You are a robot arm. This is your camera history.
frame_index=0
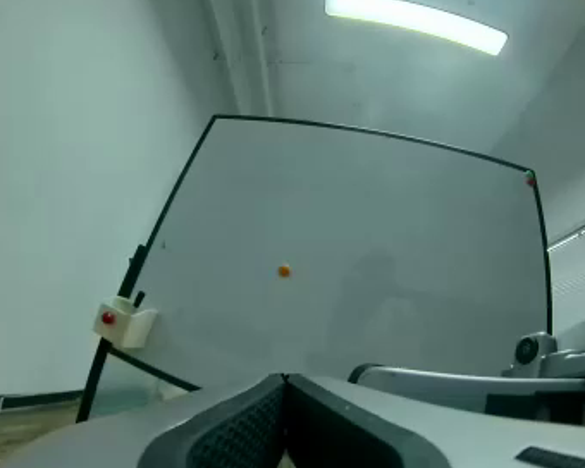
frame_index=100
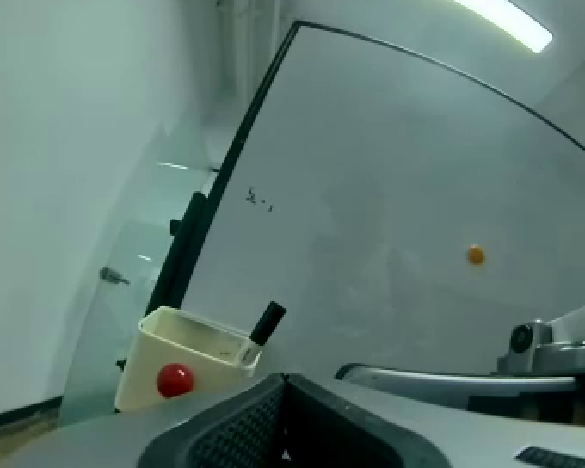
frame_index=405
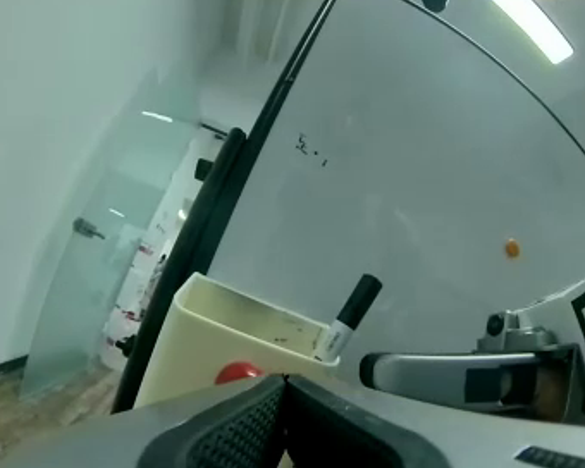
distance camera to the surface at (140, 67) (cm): 152
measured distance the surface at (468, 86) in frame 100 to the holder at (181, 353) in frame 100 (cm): 88
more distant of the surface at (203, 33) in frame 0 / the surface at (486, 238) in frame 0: surface at (203, 33) in frame 0
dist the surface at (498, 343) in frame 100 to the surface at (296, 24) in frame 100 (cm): 87
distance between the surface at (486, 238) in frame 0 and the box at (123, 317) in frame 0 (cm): 106
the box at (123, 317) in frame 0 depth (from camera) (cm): 57
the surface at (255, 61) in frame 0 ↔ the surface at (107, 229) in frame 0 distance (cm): 231
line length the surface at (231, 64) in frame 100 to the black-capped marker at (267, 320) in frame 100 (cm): 325
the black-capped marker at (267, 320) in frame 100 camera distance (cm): 23
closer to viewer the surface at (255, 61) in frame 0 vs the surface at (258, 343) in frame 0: surface at (258, 343) in frame 0
